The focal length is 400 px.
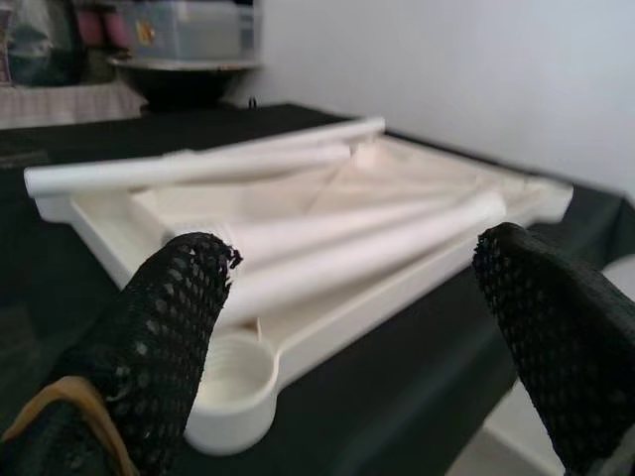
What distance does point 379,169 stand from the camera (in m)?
0.533

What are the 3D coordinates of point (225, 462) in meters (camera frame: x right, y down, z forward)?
(-0.045, 0.111, 0.197)

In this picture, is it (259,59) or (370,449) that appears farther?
(259,59)

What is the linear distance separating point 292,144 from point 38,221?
0.960 feet

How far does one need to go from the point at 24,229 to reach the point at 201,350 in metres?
0.391

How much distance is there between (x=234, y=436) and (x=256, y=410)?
1.6cm

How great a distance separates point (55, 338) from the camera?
0.263m

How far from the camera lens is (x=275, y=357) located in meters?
0.214

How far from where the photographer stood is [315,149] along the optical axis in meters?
0.520

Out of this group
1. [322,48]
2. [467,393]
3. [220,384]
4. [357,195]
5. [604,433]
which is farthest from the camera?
[322,48]

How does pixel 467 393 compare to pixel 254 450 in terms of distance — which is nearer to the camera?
pixel 254 450

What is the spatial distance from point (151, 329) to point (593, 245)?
21.08 inches

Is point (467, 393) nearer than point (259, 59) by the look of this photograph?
Yes

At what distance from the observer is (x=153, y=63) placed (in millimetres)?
885

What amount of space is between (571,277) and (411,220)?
270mm

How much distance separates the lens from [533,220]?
462 millimetres

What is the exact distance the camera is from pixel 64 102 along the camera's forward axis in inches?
39.82

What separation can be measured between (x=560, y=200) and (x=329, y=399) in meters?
0.390

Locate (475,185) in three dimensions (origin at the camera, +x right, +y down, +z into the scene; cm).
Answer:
(18.0, -5.6, 46.1)

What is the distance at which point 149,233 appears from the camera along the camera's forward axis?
13.46 inches

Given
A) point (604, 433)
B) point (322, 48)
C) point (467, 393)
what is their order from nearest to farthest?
point (604, 433) → point (467, 393) → point (322, 48)

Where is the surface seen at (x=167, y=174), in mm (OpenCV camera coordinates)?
(-151, -61, 407)

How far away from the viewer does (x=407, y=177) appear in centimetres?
51.1
